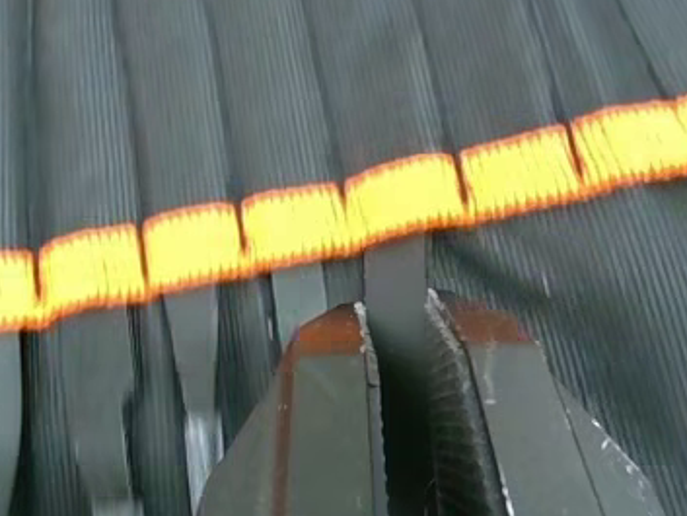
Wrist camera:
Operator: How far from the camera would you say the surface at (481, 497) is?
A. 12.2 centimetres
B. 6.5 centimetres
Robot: B
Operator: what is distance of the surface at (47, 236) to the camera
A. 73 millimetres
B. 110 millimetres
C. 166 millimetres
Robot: B
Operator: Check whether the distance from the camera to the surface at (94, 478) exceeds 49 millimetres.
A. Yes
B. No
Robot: A
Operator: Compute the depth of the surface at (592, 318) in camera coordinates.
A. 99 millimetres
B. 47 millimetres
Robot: A
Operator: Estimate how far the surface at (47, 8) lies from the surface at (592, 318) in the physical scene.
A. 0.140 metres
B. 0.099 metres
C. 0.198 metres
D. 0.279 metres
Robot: B
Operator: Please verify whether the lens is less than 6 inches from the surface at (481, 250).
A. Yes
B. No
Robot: A
